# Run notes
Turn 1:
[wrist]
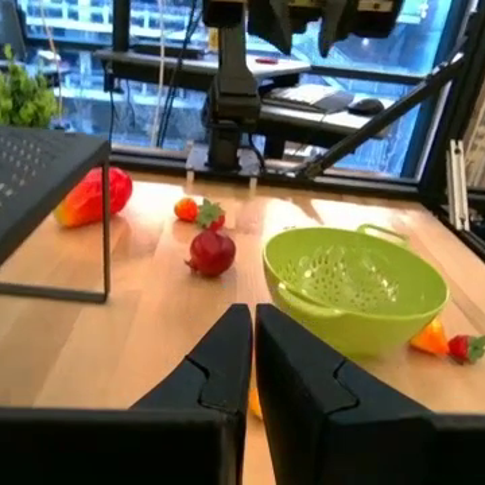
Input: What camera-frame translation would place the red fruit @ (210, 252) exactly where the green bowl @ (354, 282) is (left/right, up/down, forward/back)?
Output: right by 131 mm / down by 26 mm / back by 51 mm
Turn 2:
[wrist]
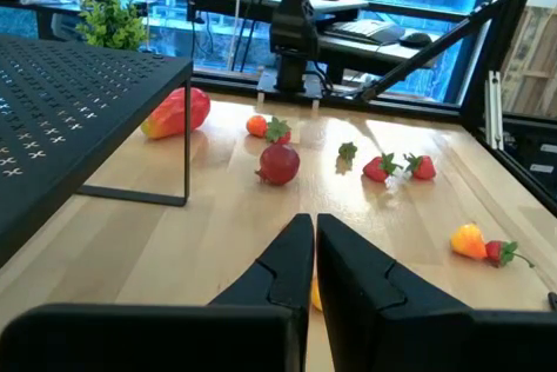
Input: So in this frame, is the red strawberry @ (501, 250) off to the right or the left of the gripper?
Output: right
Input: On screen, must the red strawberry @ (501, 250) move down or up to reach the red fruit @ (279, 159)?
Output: up
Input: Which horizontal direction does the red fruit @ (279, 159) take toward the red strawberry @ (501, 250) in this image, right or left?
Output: right
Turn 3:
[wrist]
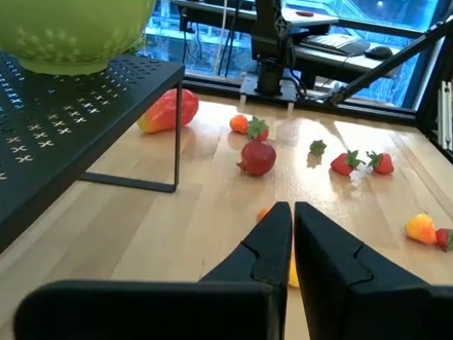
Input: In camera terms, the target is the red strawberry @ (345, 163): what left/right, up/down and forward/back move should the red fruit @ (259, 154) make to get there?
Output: right by 128 mm / down by 13 mm / forward by 45 mm
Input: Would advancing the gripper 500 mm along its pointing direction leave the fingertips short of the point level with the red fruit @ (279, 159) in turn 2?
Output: nope
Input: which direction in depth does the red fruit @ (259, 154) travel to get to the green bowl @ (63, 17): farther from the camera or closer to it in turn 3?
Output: closer
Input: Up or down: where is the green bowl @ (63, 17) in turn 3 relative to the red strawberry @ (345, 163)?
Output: up
